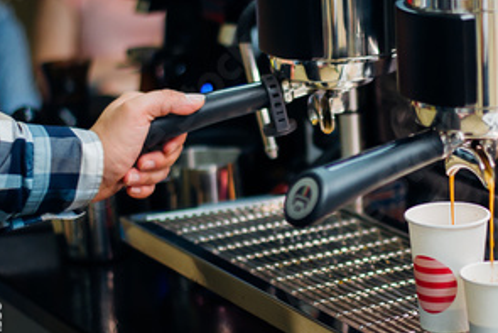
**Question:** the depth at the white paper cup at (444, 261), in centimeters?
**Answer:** Somewhere near 120.9 cm.

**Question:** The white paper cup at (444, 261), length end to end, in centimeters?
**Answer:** Probably 9.1 cm.

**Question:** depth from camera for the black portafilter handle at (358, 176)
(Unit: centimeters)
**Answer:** 108.5 cm from the camera.

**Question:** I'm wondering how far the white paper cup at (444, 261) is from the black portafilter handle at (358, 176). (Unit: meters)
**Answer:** It's about 0.148 m.

